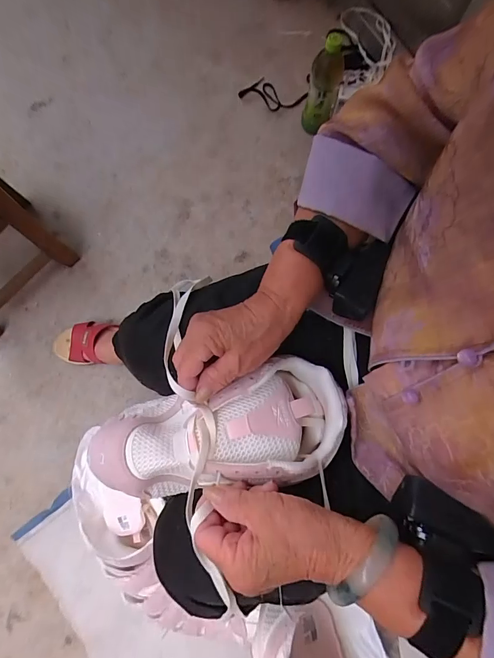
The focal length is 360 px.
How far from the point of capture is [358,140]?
28.3 centimetres

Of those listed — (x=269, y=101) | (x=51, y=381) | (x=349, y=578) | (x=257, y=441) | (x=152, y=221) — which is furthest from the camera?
(x=269, y=101)

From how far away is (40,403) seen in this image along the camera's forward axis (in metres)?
0.775

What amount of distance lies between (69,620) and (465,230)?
2.904 ft

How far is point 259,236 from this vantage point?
2.815ft

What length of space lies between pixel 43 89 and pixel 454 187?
1056mm

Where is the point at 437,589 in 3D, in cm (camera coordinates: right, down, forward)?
(11.7, 16.0, 22.1)

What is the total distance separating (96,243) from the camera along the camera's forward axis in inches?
33.39

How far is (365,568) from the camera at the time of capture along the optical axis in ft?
0.750

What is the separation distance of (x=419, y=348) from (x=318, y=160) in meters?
0.178

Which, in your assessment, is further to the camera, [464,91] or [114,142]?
[114,142]

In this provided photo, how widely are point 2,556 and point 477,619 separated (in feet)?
2.717

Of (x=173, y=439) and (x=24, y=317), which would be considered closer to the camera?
(x=173, y=439)

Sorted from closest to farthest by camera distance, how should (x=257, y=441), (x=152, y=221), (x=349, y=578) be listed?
(x=349, y=578)
(x=257, y=441)
(x=152, y=221)

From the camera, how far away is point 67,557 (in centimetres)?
69.6

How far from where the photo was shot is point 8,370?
0.795 meters

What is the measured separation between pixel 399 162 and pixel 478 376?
0.601 feet

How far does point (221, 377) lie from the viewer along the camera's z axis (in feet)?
0.998

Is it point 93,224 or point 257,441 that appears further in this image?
point 93,224

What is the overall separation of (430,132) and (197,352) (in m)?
0.242

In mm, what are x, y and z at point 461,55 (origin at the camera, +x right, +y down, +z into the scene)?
(140, -178, 235)

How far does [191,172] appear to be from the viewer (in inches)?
34.74

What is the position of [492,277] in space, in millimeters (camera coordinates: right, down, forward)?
(142, -30, 209)
